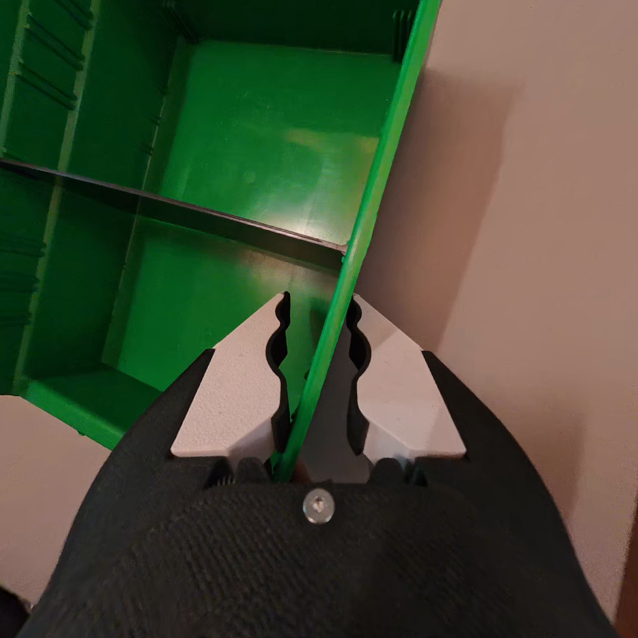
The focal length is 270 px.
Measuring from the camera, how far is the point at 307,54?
17.5 cm

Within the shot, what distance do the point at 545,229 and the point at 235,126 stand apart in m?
0.21

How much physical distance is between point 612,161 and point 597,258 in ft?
0.17

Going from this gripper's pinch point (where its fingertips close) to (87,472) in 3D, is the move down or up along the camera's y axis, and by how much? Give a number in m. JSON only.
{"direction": "down", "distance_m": 0.150}

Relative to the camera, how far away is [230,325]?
0.631 feet

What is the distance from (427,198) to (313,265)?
0.267 ft

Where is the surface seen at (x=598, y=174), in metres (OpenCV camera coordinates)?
(0.151, -0.078, 0.145)

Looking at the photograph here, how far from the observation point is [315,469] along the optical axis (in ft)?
0.61

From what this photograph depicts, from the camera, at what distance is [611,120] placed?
14.3 cm

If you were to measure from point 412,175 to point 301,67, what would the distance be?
10.4 cm

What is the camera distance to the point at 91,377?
201 mm

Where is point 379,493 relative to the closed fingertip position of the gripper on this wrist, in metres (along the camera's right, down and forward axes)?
(0.012, 0.048, -0.101)

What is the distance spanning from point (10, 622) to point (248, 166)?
599 millimetres

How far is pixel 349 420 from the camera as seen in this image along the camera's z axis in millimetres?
80

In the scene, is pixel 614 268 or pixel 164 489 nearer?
pixel 164 489

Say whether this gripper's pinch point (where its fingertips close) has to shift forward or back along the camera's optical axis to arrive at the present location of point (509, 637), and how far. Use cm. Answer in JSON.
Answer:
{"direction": "back", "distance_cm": 11.6}

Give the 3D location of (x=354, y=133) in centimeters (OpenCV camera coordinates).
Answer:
(2.2, -11.7, 16.8)

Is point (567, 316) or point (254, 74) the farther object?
point (254, 74)

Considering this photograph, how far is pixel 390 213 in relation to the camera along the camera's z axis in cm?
17.1

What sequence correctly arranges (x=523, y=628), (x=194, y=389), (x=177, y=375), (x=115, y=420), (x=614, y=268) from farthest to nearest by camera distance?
(x=177, y=375) → (x=115, y=420) → (x=614, y=268) → (x=194, y=389) → (x=523, y=628)

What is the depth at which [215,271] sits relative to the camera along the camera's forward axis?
194 millimetres

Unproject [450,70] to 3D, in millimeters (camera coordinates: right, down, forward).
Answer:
(79, -149, 160)

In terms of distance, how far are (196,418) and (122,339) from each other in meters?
0.19

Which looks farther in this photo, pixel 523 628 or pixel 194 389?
pixel 194 389

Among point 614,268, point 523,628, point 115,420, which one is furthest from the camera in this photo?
point 115,420

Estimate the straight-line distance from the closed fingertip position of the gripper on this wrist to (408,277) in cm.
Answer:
6.0

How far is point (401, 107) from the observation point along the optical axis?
3.34 inches
